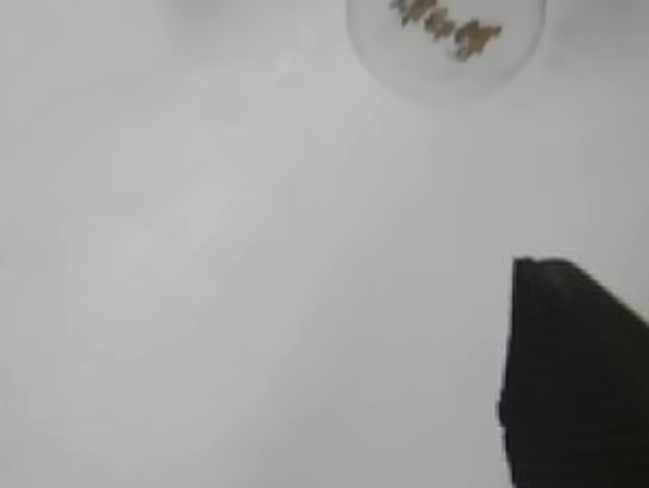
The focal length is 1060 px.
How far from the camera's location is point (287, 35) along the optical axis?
0.553 feet

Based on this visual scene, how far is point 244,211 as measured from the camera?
190 millimetres

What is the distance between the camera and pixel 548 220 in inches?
7.10

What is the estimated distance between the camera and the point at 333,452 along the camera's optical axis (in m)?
0.219

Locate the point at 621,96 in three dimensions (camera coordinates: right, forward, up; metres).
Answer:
(0.045, 0.165, 0.023)

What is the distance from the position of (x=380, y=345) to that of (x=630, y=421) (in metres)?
0.112

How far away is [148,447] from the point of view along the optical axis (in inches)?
8.96

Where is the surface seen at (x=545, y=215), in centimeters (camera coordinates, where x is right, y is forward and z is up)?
(3.7, 18.0, 0.5)

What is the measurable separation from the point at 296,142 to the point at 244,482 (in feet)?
0.273

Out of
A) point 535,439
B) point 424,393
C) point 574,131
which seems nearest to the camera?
point 535,439

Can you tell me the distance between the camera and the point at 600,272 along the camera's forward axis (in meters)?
0.184

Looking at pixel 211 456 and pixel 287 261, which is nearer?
pixel 287 261

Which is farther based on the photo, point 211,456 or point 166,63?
point 211,456

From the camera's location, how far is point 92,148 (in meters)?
0.187

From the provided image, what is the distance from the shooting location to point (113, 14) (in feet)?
0.562

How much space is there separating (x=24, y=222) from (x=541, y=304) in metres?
0.120

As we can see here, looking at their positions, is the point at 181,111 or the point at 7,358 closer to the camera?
the point at 181,111

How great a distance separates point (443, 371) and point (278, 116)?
0.059 meters

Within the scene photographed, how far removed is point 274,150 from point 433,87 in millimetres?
36

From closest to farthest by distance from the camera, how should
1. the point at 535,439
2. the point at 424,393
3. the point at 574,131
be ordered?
the point at 535,439 → the point at 574,131 → the point at 424,393

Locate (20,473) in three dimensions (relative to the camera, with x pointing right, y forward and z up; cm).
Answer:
(-6.7, 24.0, -5.0)

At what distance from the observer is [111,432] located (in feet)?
0.745

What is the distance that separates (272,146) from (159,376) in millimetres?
60
